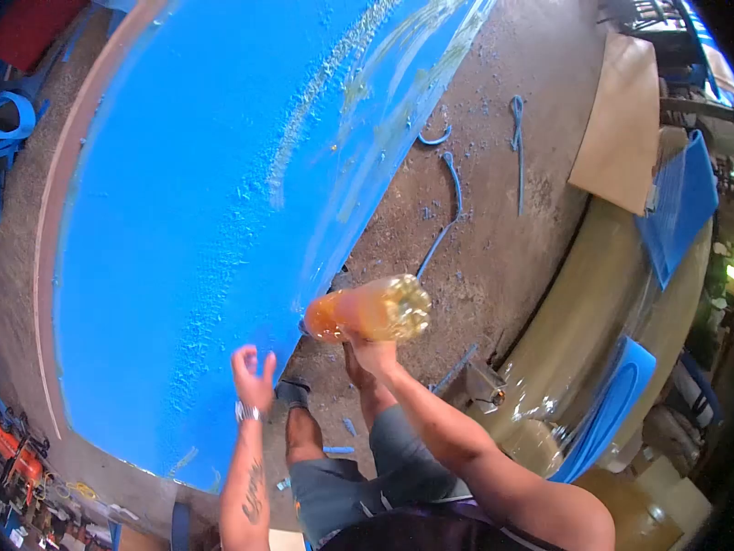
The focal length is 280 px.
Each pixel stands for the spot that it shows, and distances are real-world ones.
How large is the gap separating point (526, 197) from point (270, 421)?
1492 millimetres

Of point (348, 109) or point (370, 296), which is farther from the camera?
point (348, 109)

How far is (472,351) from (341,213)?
1047mm

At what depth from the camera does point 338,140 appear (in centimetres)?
46.4

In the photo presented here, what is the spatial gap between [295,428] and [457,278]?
2.638ft

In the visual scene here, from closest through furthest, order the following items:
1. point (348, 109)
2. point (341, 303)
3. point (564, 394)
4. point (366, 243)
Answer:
1. point (341, 303)
2. point (348, 109)
3. point (366, 243)
4. point (564, 394)

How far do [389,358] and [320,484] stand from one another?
1.198ft

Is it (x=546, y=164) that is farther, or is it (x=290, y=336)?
(x=546, y=164)

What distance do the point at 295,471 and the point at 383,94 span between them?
86.1 cm

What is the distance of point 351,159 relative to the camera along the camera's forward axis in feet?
1.579

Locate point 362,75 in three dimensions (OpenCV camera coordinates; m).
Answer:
(-0.002, -0.374, 0.433)

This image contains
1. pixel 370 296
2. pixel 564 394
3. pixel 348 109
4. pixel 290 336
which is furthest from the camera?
pixel 564 394

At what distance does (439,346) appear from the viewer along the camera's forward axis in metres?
1.175

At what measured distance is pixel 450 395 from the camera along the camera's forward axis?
4.317 feet

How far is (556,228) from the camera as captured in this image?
1.177 m

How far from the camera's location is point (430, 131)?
0.870 metres

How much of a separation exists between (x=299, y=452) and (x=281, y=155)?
0.713m

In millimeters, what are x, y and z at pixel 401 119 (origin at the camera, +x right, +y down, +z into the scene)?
(71, -300, 483)

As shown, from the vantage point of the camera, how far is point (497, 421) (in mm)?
1208

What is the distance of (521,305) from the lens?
4.111 ft

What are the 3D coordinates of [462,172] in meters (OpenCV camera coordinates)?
(0.358, -0.379, 0.957)

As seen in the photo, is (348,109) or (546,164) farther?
(546,164)

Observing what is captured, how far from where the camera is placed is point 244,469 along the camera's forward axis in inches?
12.65
